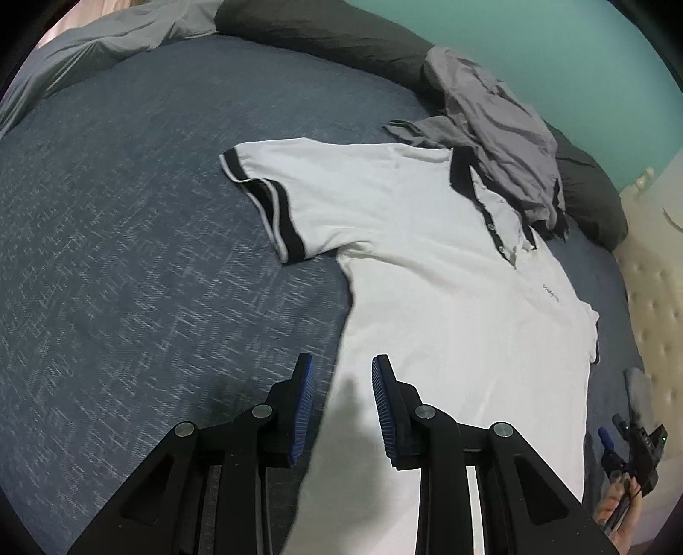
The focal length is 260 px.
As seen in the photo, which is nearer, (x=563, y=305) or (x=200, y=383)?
(x=200, y=383)

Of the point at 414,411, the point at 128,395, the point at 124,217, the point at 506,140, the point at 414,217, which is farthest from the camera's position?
the point at 506,140

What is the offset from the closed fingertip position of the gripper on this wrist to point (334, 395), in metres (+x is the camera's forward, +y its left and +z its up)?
(0.024, 0.004, -0.030)

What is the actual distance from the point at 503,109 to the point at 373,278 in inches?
23.67

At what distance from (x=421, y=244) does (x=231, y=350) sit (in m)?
0.190

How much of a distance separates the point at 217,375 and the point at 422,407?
0.117 meters

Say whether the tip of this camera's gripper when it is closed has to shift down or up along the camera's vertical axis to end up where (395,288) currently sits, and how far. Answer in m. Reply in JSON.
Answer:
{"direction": "up", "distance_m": 0.036}

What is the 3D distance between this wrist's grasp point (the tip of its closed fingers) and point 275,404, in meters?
0.053

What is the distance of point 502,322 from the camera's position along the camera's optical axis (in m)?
0.239

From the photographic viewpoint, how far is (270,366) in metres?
0.152

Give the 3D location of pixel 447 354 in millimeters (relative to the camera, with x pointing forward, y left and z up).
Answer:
(196, -85, -52)

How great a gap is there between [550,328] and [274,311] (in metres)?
0.349

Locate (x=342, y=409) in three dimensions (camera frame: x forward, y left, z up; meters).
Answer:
(0.151, -0.001, -0.074)

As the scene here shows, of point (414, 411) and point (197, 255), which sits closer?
point (414, 411)

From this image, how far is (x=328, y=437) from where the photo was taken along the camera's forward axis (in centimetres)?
14.1

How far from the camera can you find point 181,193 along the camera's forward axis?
185 millimetres

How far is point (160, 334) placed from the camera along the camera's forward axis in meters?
0.133

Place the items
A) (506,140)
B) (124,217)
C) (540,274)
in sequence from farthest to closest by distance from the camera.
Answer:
(506,140) > (540,274) > (124,217)

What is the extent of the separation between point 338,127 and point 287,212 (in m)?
0.224

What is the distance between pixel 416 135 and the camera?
36.5 centimetres

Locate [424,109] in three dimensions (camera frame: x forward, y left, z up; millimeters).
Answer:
(515, -207, 447)

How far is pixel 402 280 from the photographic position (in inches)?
8.41

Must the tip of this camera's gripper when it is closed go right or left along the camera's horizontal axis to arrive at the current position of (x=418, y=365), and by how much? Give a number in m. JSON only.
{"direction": "right", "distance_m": 0.057}

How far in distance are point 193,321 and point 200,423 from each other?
63mm

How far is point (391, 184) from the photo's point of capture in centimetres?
27.2

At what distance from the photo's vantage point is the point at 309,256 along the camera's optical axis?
19.3 cm

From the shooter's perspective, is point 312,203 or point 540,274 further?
point 540,274
